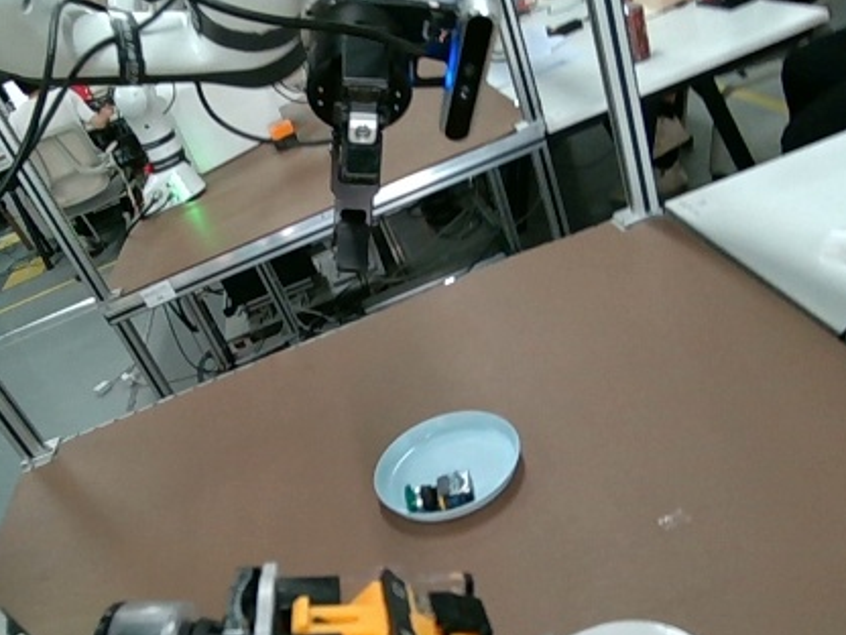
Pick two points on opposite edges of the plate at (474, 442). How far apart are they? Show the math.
Physical size ~ 18.0 cm
Edges: (377, 490), (518, 443)
Apparent size = sqrt((518 - 377)**2 + (490 - 443)**2) = 149 px
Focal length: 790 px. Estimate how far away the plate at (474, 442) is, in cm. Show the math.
Depth = focal length * physical size / apparent size = 790 * 18.0 / 149 = 95.4 cm
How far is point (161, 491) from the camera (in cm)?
118.1
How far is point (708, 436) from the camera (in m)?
0.864
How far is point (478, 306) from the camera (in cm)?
128.3
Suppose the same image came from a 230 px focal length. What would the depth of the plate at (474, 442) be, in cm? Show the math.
Depth = focal length * physical size / apparent size = 230 * 18.0 / 149 = 27.8 cm
